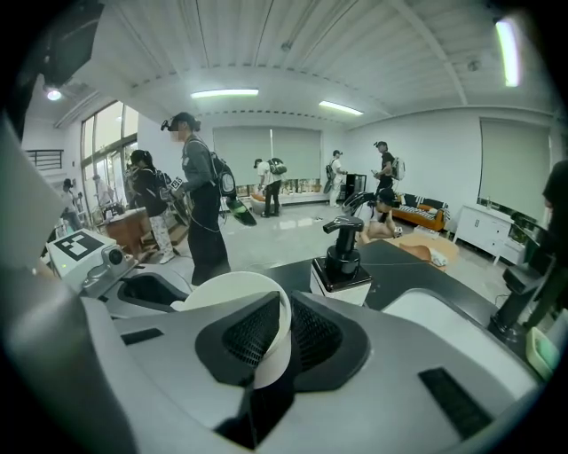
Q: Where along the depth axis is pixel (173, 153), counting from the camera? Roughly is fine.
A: 2.7 m
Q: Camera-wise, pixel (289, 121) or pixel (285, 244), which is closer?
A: pixel (285, 244)
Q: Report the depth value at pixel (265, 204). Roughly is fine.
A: 3.3 m
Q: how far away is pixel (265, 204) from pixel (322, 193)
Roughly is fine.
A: 2.2 m
